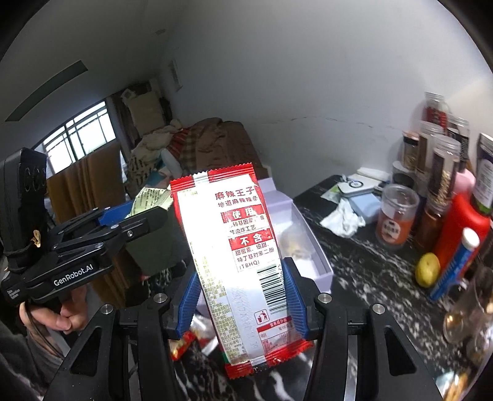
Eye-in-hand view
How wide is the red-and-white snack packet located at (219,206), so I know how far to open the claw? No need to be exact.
around 0.05 m
